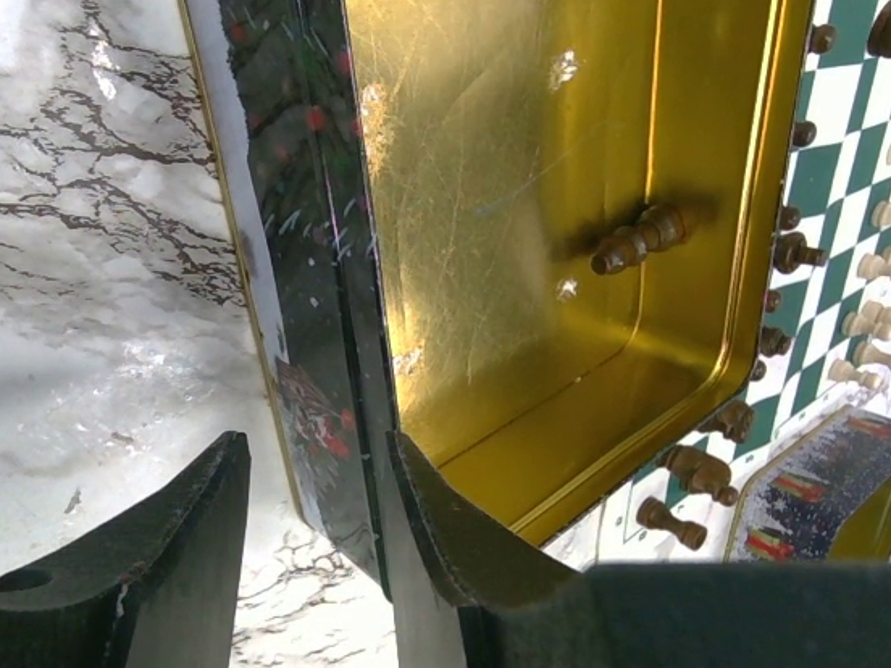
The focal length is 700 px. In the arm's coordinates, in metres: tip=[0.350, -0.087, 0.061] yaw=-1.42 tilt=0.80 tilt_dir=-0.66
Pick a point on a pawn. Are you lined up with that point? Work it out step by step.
Pawn: at (652, 512)
Spot straight below the gripper: (213, 381)
Gap right in the image: about 0.243 m
Gap up in the image: about -0.133 m
Image right, in the arm's axes = (cos(yaw), sin(yaw)) = (cos(-1.42), sin(-1.42)) = (0.150, -0.989)
Image up, in the arm's axes = (-sin(yaw), cos(yaw)) = (0.989, 0.150)
Move = gap right * image right + gap up * image up = 0.243 * (0.150, -0.989) + (-0.133) * (0.989, 0.150) = (-0.095, -0.260) m
Target = tip + move = (0.350, -0.087) + (-0.095, -0.260) = (0.255, -0.347) m
Distance to move = sqrt((-0.095)^2 + (-0.260)^2) = 0.277 m
Lined up (within 0.02 m)? 0.277 >= 0.02, so no
